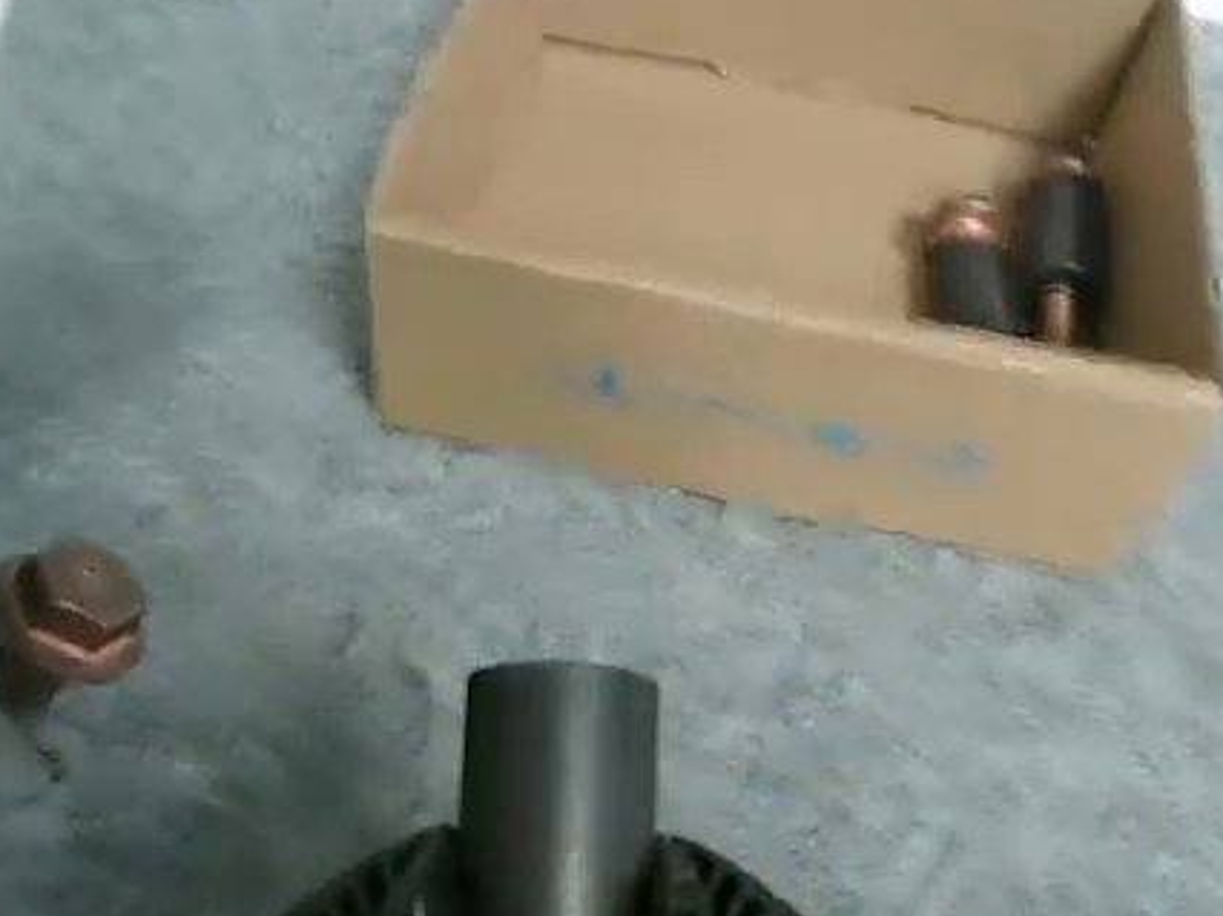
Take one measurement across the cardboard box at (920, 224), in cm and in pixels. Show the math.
Actual size ≈ 15.6 cm
Opposite edges: (396, 123), (1219, 282)
Size in the image = sqrt((1219 - 396)^2 + (282 - 123)^2) = 838 px
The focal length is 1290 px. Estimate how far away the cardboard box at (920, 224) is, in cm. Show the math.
Depth = focal length * actual size / size in the image = 1290 * 15.6 / 838 = 24.0 cm
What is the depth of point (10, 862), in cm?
20.2
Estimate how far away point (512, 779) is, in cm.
11.5
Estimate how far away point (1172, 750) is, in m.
0.24
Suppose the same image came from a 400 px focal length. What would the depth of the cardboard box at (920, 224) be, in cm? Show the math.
Depth = focal length * actual size / size in the image = 400 * 15.6 / 838 = 7.4 cm
